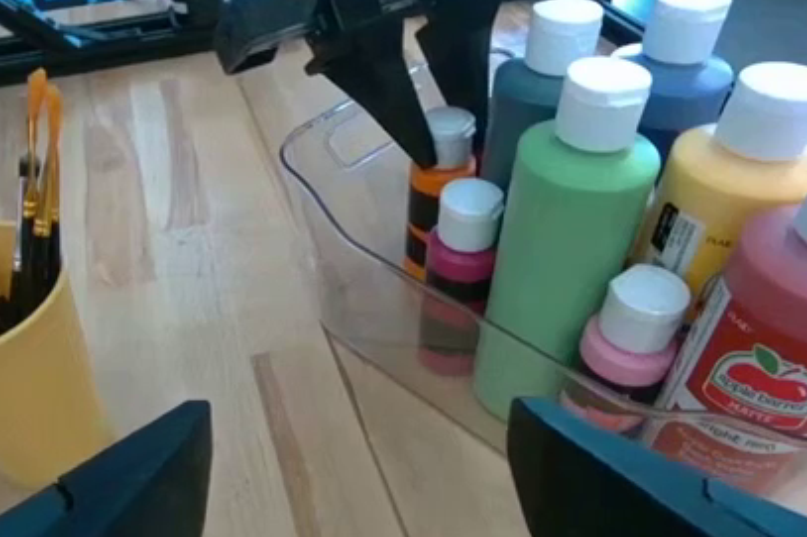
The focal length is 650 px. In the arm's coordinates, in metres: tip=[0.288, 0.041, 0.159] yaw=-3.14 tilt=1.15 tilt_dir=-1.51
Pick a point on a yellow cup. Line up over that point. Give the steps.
Yellow cup: at (10, 395)
Where the gripper would land: below the picture
Offset right in the picture ≈ -0.140 m
Offset up in the picture ≈ 0.092 m
Picture right, in the arm's axes = (cos(yaw), sin(yaw)) = (cos(-3.14), sin(-3.14)) = (-1.000, -0.002)
Picture up, in the arm's axes = (-sin(yaw), cos(yaw)) = (0.002, -1.000)
Move = offset right · picture right + offset up · picture up = -0.140 · (-1.000, -0.002) + 0.092 · (0.002, -1.000) = (0.140, -0.092) m
Goal = tip + move = (0.288, 0.041) + (0.140, -0.092) = (0.428, -0.051) m
Distance to move = √(0.140² + (-0.092)²) = 0.168 m
Lined up already (within 0.02 m)? 0.168 ≥ 0.02, so no
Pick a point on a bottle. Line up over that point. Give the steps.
Bottle: at (587, 165)
Where the gripper would land: below the picture
Offset right in the picture ≈ 0.077 m
Offset up in the picture ≈ 0.129 m
Picture right, in the arm's axes = (cos(yaw), sin(yaw)) = (cos(-3.14), sin(-3.14)) = (-1.000, -0.002)
Picture up, in the arm's axes = (-sin(yaw), cos(yaw)) = (0.002, -1.000)
Move = offset right · picture right + offset up · picture up = 0.077 · (-1.000, -0.002) + 0.129 · (0.002, -1.000) = (-0.077, -0.129) m
Goal = tip + move = (0.288, 0.041) + (-0.077, -0.129) = (0.211, -0.088) m
Distance to move = √((-0.077)² + (-0.129)²) = 0.150 m
Lined up already (within 0.02 m)? 0.150 ≥ 0.02, so no
